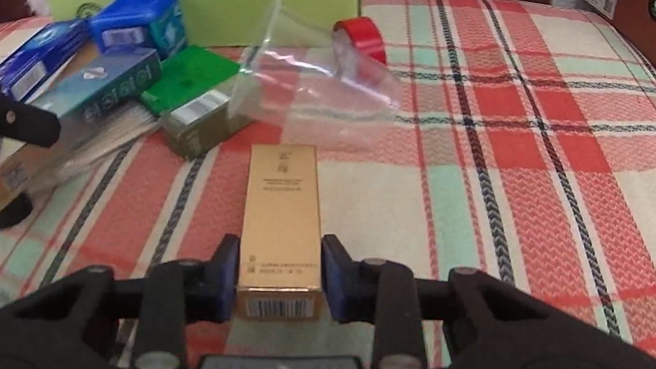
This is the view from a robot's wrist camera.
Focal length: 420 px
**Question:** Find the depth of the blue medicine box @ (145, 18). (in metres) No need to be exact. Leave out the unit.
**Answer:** 0.27

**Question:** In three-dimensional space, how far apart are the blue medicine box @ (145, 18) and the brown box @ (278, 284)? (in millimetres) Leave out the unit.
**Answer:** 215

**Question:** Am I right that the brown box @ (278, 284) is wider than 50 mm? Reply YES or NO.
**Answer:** NO

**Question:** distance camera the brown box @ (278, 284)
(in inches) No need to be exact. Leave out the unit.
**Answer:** 5

